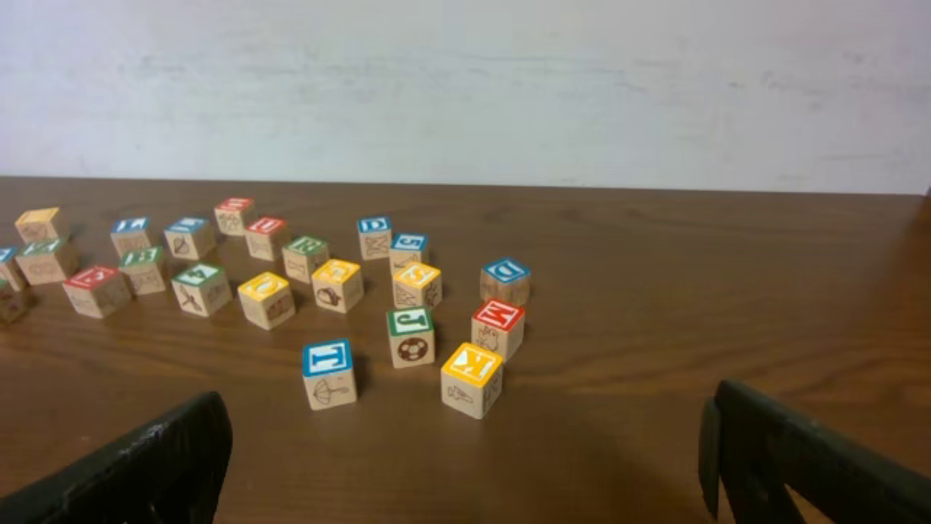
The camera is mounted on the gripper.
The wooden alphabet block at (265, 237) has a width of 39 millimeters.
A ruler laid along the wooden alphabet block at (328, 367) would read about 41 millimeters.
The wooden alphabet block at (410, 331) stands 31 millimeters high.
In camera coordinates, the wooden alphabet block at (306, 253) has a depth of 412 millimeters.
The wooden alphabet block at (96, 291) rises 32 millimeters from the table.
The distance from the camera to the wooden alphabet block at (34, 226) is 464 millimeters.
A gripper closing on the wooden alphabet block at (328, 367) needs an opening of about 29 millimeters.
